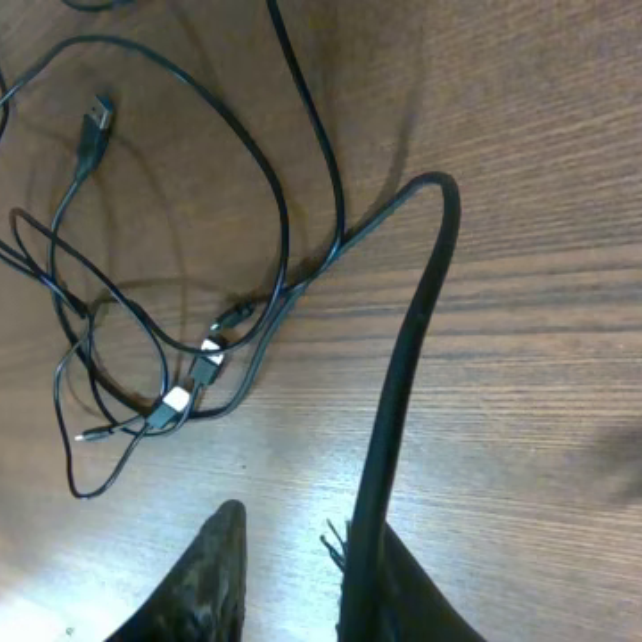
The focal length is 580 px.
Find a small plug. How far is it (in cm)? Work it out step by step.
Pixel: (100, 116)
Endpoints: (84, 179), (103, 95)
Apparent span = sqrt((103 - 84)**2 + (179 - 95)**2) = 86 px
Real span ~ 4.7 cm
Distance = focal length * real span / apparent span = 580 * 4.7 / 86 = 31.7 cm
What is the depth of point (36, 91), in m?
0.335
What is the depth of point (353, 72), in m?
0.216
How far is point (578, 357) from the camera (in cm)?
19.8
